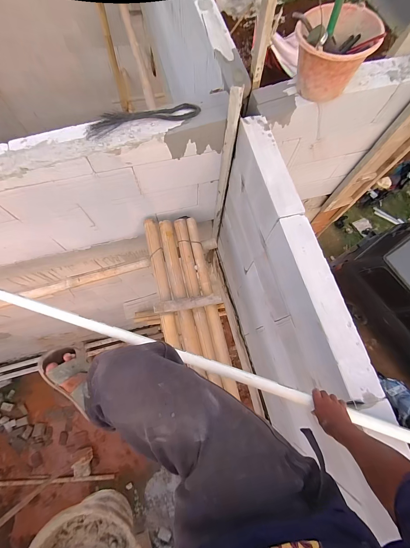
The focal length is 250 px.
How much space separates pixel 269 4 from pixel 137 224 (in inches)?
43.92

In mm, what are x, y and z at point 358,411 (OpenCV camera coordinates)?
(416, 371, 693)

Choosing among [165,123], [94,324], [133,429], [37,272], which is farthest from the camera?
[37,272]

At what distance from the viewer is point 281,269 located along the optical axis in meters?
0.964

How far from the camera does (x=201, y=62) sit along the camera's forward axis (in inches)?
53.48

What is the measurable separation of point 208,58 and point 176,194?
2.159 feet

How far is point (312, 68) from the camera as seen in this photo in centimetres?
91.9

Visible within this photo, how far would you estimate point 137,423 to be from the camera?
1.147 ft

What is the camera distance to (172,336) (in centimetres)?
134.5

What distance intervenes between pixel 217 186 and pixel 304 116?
51.7 centimetres

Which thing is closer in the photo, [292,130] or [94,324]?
[94,324]

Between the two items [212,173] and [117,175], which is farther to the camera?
[212,173]

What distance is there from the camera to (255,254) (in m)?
1.228

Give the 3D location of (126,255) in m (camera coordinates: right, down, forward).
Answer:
(-0.595, -0.138, 1.933)

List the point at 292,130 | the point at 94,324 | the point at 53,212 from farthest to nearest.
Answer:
1. the point at 53,212
2. the point at 292,130
3. the point at 94,324

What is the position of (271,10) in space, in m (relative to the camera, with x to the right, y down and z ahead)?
(0.219, -0.864, 0.826)

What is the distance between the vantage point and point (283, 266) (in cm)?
93.3

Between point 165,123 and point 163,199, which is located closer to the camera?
point 165,123

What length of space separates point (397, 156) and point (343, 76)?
968mm

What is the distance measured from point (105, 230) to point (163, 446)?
4.484ft

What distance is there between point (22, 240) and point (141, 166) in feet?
2.853

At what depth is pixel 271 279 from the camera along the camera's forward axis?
1108mm

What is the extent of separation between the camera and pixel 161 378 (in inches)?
14.33
